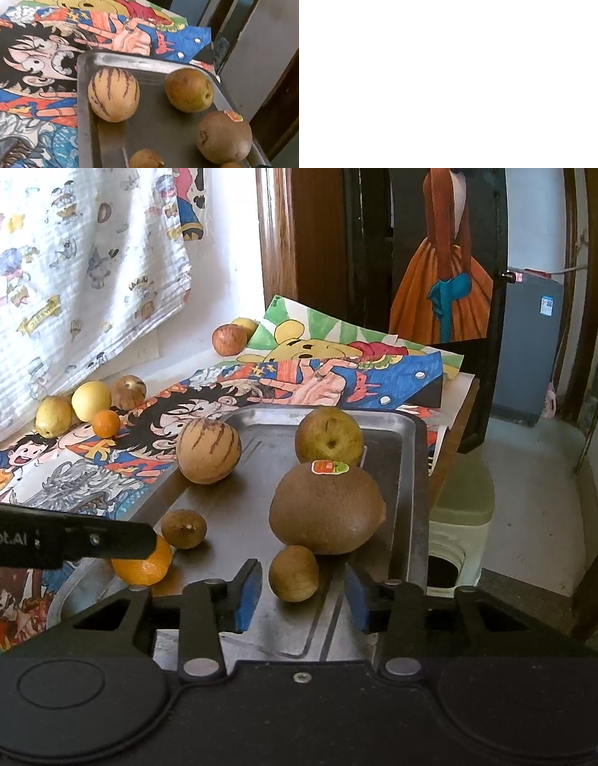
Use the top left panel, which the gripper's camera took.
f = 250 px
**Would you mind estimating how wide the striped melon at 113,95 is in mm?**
Probably around 49 millimetres.

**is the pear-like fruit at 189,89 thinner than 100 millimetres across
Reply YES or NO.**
YES

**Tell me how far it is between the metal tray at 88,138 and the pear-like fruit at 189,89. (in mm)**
Somewhere around 125 millimetres.

